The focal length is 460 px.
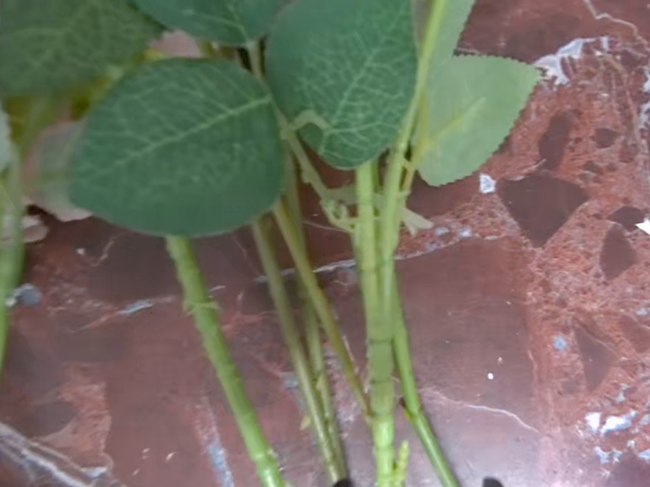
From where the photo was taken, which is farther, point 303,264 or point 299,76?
point 303,264

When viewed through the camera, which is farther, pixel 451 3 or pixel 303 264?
pixel 303 264

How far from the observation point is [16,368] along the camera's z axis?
15.8 cm

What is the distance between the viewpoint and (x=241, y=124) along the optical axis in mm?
93

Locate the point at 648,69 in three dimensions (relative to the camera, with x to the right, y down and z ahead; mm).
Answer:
(114, -58, 144)

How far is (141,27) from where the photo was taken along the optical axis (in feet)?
0.288

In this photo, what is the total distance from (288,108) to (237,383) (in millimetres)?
79

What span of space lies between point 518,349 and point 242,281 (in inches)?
3.74

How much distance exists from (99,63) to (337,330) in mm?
96

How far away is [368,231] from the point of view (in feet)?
0.355

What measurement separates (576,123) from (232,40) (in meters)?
0.117

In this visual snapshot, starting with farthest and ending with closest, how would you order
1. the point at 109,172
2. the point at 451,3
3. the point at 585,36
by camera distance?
the point at 585,36 > the point at 451,3 > the point at 109,172

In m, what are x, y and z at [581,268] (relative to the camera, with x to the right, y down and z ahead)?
(0.091, 0.008, 0.148)

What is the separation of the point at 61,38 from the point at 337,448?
0.126 metres

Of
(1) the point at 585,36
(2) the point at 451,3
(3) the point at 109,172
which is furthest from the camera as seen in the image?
(1) the point at 585,36

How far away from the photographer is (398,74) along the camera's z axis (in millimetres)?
96

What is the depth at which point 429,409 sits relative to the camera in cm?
15.3

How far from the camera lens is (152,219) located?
0.089 meters

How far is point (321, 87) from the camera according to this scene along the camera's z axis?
0.317ft

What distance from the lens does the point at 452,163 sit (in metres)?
0.144

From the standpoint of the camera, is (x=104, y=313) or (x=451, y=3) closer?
(x=451, y=3)

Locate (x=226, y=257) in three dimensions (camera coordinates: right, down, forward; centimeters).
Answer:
(-2.9, 0.4, 15.3)

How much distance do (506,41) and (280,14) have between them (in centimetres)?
9.0
